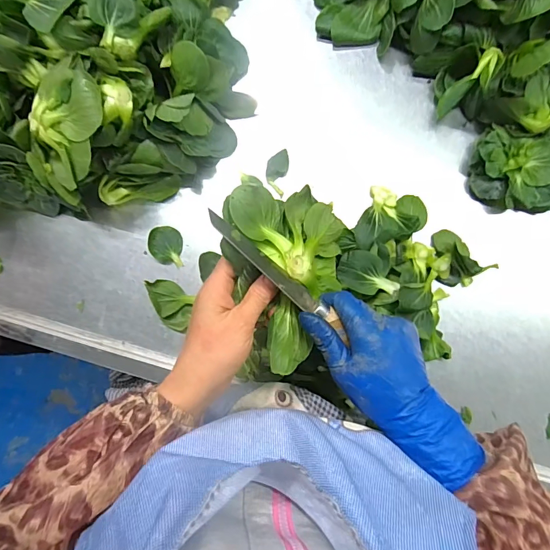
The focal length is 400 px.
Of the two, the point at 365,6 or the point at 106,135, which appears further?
the point at 365,6

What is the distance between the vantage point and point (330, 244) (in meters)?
0.366

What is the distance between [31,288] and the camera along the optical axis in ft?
1.604

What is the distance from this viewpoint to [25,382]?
136.6 centimetres

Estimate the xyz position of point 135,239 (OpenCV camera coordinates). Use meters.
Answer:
(-0.170, -0.043, 0.484)

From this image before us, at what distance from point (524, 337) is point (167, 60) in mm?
492

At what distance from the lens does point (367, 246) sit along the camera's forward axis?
0.431m

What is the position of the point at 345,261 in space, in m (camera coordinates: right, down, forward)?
(0.073, -0.014, 0.409)

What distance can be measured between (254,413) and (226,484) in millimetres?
84

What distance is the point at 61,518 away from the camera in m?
0.242

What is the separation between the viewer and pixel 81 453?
0.918ft

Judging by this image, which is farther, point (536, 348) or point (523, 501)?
point (536, 348)

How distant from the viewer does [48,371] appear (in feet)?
4.561

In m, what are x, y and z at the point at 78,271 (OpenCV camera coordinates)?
(-0.239, -0.004, 0.484)

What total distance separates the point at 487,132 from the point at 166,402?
1.397ft

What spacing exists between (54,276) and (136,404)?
0.282 m

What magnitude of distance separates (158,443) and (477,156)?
0.420 metres

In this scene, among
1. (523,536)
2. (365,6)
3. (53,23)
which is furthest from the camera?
(365,6)

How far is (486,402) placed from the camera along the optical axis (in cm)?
43.2

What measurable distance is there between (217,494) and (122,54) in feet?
1.330

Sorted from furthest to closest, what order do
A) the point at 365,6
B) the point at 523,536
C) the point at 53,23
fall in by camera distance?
the point at 365,6 → the point at 53,23 → the point at 523,536

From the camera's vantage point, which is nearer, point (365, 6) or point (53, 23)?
point (53, 23)

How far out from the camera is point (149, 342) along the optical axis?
476mm
